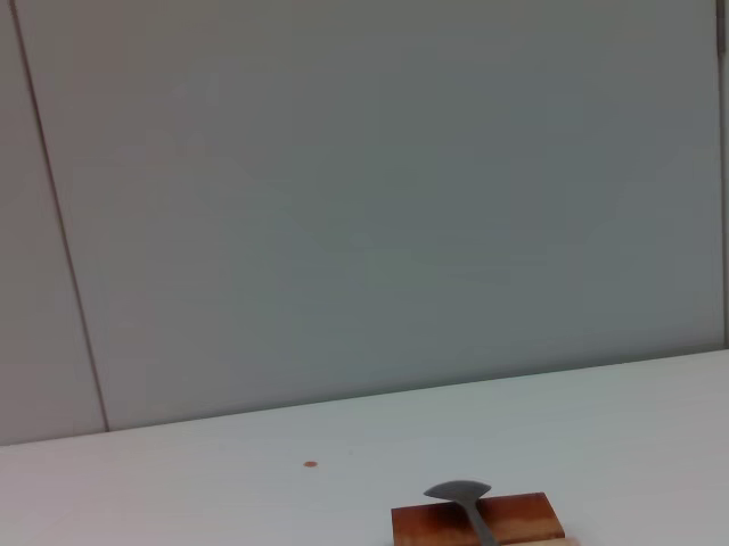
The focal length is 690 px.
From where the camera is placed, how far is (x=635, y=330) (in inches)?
17.74

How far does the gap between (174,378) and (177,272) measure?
7.0 cm

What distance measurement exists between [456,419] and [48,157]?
11.02 inches

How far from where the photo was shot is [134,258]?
42.4 centimetres

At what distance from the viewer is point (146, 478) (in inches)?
14.84

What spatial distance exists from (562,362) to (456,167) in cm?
14.6

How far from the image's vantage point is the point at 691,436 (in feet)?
1.111

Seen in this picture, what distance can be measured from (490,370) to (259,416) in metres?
0.152

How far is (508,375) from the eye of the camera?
455 mm

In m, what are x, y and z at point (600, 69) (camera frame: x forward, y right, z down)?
(0.409, 0.142, -0.121)

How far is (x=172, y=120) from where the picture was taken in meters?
0.405

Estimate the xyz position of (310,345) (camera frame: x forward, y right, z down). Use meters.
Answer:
(0.443, -0.030, 0.044)

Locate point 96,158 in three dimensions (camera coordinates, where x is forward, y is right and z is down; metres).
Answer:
(0.409, -0.152, -0.069)

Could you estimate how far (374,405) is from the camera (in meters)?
0.433

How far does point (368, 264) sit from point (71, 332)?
0.189m

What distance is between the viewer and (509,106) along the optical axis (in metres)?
0.412

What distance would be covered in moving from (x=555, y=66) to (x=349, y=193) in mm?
141

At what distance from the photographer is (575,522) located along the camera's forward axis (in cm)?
28.1
